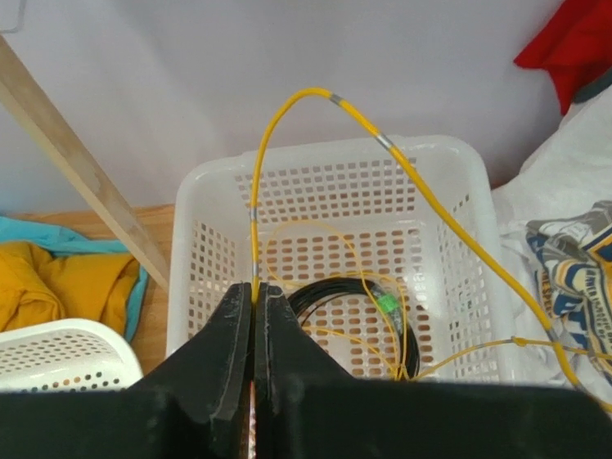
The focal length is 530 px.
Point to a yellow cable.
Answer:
[307,92]

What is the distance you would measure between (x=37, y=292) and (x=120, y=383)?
133 mm

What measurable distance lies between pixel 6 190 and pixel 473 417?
2.361ft

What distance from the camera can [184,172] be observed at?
603 millimetres

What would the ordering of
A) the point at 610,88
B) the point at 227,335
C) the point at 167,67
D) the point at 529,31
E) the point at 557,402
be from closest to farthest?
the point at 557,402 < the point at 227,335 < the point at 610,88 < the point at 529,31 < the point at 167,67

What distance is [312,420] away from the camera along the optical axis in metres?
0.03

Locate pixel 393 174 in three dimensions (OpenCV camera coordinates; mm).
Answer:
(76, -49, 485)

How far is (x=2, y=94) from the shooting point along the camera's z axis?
0.942 ft

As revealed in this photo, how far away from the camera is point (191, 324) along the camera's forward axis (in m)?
0.45

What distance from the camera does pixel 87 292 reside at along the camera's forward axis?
0.55 m

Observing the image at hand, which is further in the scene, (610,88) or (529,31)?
(529,31)

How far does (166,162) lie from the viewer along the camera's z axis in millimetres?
585

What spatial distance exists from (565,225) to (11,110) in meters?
0.41

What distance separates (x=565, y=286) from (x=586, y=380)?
0.10 metres

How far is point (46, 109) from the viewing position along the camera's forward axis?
0.32 metres

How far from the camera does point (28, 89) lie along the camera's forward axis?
0.30m

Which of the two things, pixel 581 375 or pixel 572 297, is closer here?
pixel 572 297

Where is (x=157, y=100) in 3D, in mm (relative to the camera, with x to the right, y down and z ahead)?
(-146, -126, 505)
